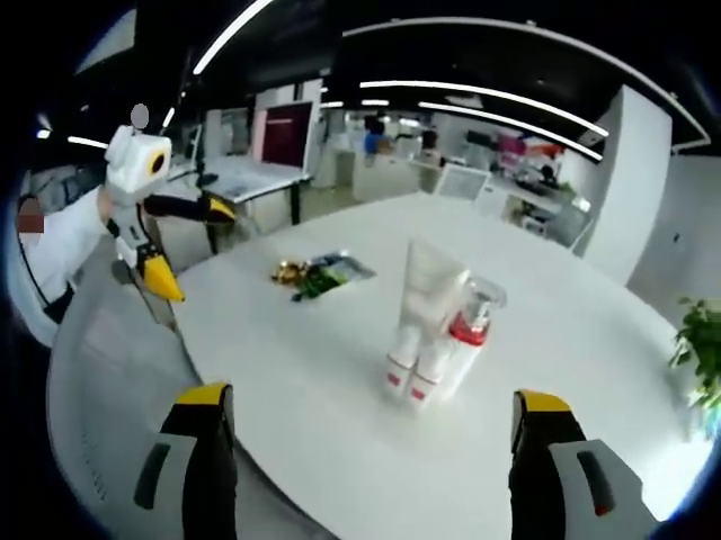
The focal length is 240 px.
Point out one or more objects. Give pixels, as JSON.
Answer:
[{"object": "potted plant", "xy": [699, 343]}]

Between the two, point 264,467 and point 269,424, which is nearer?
point 264,467

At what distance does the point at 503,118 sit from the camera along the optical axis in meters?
3.33

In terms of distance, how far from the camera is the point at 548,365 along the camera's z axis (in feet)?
1.05

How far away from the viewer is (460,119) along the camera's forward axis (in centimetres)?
360.3

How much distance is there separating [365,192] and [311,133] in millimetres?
2436

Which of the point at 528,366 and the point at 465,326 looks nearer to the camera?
the point at 465,326

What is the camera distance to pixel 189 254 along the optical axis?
4.721 ft

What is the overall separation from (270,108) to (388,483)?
993 millimetres

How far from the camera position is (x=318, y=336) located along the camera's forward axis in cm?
34.3

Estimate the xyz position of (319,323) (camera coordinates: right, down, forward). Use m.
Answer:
(-0.088, 0.066, 0.365)

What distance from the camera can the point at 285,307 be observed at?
0.39m

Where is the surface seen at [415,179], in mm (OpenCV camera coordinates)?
(465, -1188, 2580)

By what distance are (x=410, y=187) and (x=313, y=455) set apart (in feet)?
9.18

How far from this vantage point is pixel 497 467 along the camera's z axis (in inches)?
7.42

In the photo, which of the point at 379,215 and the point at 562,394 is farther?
the point at 379,215

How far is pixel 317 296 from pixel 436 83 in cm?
484.8

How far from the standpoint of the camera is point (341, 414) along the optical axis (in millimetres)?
246
